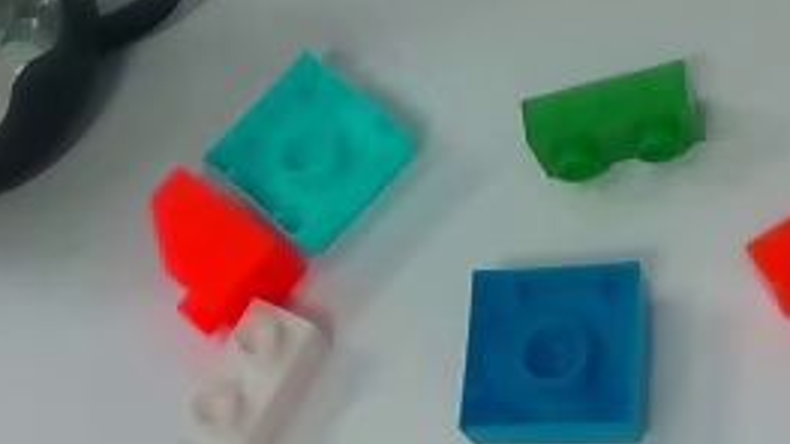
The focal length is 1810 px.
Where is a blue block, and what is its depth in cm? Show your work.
Location: (551, 349)
Edge pixels: (467, 352), (650, 352)
Size in pixels = 650 - 467 = 183 px
True size ≈ 3.4 cm
Distance = focal length × true size / size in pixels = 1810 × 3.4 / 183 = 33.6 cm
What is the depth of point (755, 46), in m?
0.351
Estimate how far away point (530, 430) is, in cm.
32.2
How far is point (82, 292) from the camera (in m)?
0.386
